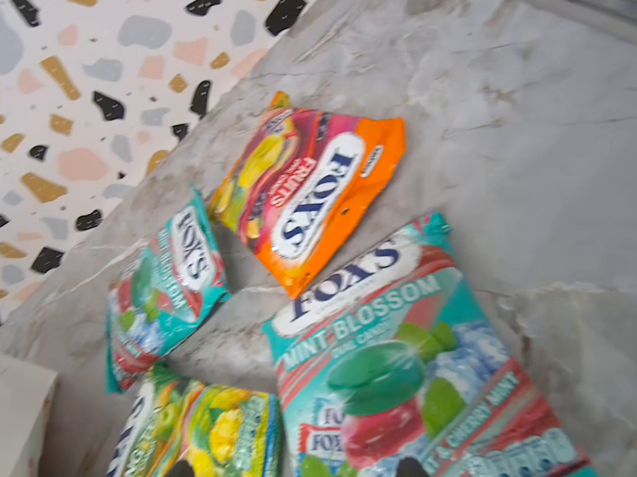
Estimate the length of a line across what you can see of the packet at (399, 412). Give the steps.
True span ≈ 12.2 cm
Opposite edges: (294, 471), (508, 353)
Apparent span = √((508 - 294)² + (471 - 353)²) = 244 px
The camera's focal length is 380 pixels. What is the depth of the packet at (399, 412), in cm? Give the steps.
Distance from the camera = focal length × true span / apparent span = 380 × 12.2 / 244 = 19.0 cm
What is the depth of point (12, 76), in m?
0.446
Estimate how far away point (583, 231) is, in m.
0.197
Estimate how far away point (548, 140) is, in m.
0.226
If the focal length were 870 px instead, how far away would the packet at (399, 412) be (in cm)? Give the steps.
Distance from the camera = focal length × true span / apparent span = 870 × 12.2 / 244 = 43.5 cm
